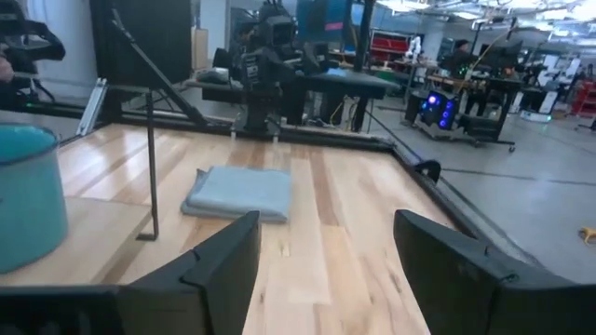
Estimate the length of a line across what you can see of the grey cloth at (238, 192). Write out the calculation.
Physical span ≈ 15.2 cm
Edges: (191, 189), (290, 197)
Span in the image = √((290 − 191)² + (197 − 189)²) = 99 px
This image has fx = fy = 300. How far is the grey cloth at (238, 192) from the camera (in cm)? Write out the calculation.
Depth = focal length × physical span / span in the image = 300 × 15.2 / 99 = 46.1 cm
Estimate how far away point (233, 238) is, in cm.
8.2
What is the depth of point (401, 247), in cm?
9.9
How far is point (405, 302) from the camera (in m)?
0.328
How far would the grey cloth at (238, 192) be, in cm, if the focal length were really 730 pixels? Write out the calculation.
Depth = focal length × physical span / span in the image = 730 × 15.2 / 99 = 112.1 cm
